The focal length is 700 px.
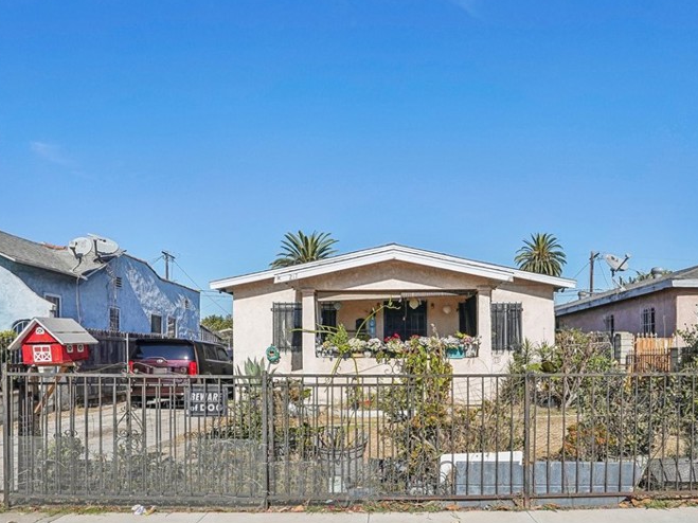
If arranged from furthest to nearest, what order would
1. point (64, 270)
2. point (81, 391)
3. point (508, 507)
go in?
1. point (64, 270)
2. point (81, 391)
3. point (508, 507)

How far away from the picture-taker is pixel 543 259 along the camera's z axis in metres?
50.2

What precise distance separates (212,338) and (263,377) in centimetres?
2732

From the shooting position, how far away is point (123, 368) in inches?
674

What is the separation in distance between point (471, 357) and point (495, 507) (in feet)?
30.3

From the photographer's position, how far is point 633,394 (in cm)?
810

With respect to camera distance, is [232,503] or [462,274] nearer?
[232,503]

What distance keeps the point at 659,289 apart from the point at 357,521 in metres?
14.6

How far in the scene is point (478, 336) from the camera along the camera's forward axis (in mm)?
16372

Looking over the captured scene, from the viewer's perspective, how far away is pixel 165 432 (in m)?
11.5

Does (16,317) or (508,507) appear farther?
(16,317)

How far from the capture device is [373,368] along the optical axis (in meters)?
16.7

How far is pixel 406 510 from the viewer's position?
23.2 ft

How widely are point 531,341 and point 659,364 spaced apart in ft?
9.70

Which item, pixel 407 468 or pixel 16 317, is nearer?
pixel 407 468

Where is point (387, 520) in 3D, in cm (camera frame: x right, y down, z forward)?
(37, 251, 679)

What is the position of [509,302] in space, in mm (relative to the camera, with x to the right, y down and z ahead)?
(3864, 981, 16654)

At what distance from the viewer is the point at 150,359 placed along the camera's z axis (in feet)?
54.1

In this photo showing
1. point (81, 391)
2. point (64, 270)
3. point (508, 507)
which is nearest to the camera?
point (508, 507)

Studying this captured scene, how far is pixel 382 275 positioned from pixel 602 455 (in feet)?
31.1

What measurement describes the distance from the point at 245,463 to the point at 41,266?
540 inches

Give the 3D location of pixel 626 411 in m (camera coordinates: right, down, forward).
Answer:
(3.33, 1.80, 8.26)

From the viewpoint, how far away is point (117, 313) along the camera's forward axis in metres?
23.6
